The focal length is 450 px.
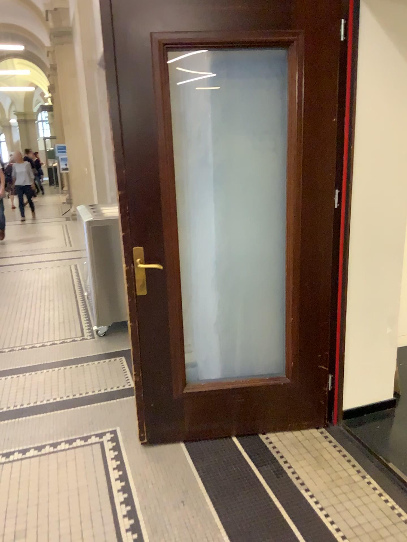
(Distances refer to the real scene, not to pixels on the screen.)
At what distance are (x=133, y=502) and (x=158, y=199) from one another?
1.37 meters

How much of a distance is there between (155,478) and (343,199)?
1.63 metres

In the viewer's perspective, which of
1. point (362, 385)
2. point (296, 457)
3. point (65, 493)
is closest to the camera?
point (65, 493)

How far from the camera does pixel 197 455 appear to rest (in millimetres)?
2312

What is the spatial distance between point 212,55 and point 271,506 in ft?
6.87

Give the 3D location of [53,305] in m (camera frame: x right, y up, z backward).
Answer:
(-1.58, -0.37, -4.70)

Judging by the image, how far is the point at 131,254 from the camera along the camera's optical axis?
2109mm

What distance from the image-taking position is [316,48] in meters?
2.00

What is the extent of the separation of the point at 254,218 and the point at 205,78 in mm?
742

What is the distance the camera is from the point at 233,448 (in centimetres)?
235

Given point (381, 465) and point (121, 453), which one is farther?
point (121, 453)

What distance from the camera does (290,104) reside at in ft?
6.68

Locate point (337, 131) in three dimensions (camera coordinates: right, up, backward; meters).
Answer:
(0.62, 0.65, -2.11)

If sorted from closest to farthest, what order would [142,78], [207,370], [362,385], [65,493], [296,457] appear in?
[142,78]
[65,493]
[296,457]
[362,385]
[207,370]

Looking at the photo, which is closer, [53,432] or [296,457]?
[296,457]

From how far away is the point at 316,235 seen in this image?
222 centimetres

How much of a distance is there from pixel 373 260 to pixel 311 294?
38cm

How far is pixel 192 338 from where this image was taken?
2.81 metres

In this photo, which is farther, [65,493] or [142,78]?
[65,493]

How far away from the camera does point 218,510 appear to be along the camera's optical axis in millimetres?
1943

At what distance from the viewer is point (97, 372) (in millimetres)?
3225

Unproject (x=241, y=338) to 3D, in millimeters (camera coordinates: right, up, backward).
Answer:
(211, -393, -2553)

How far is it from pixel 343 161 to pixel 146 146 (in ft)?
3.08
